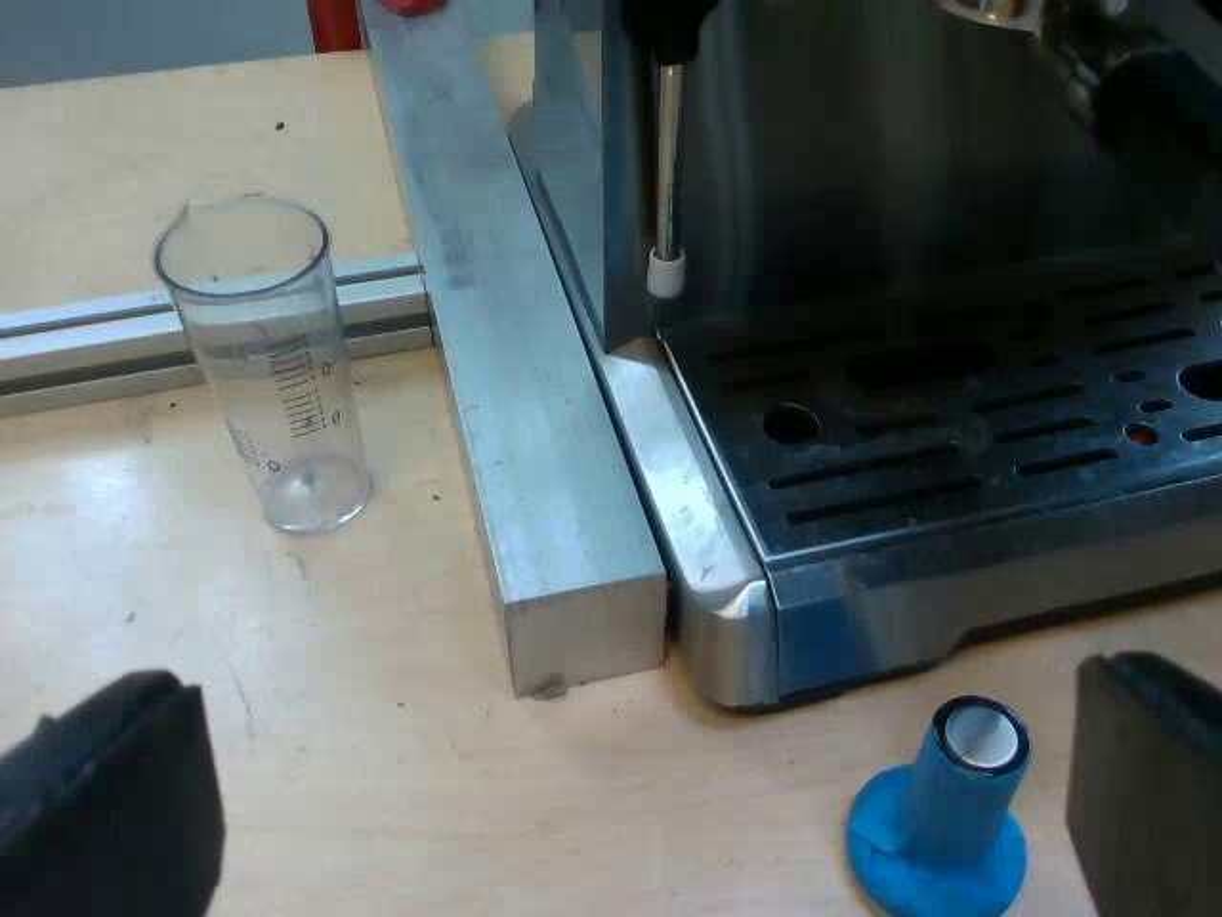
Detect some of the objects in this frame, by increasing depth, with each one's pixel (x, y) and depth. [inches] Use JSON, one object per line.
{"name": "black portafilter", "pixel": [1150, 104], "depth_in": 10.0}
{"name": "blue coffee tamper", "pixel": [934, 835], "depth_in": 12.1}
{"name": "rectangular metal bar", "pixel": [577, 570], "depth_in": 13.7}
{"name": "clear plastic measuring cup", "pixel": [249, 279], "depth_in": 14.9}
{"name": "silver espresso machine", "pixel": [900, 325], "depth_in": 16.3}
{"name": "rectangular metal bar", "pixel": [67, 363], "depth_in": 17.8}

